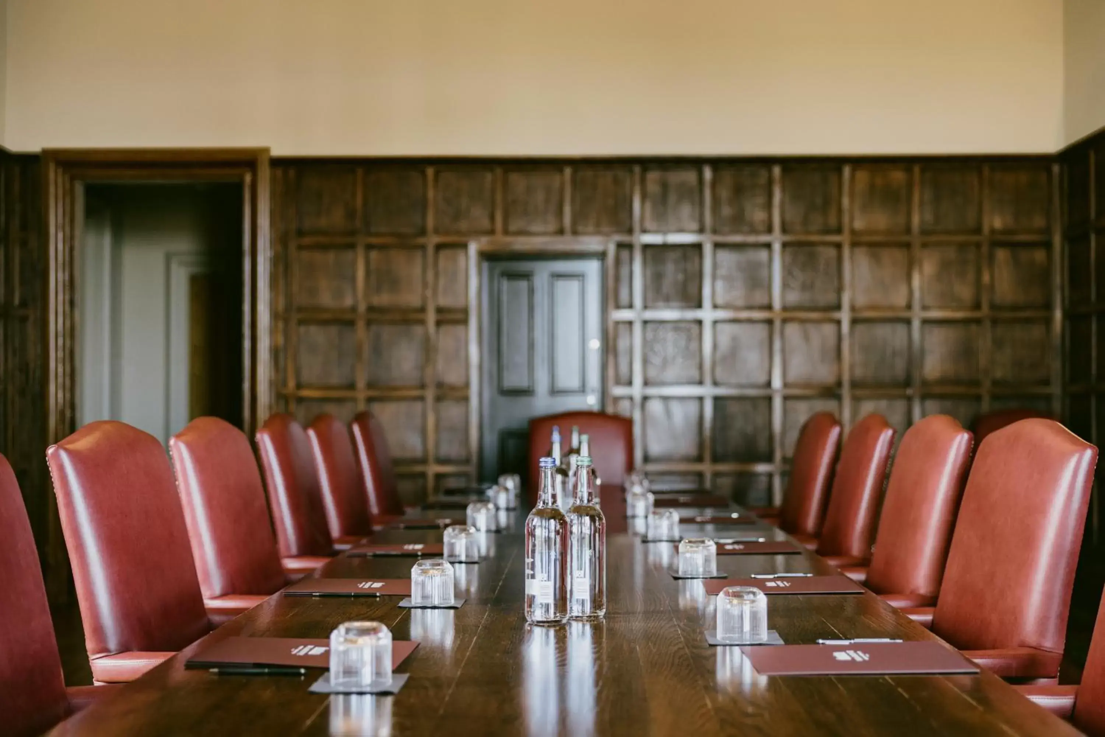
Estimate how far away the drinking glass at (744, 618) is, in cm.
152.7
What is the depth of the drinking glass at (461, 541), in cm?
233.6
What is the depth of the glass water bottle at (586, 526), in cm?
172.3
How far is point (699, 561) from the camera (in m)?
2.15
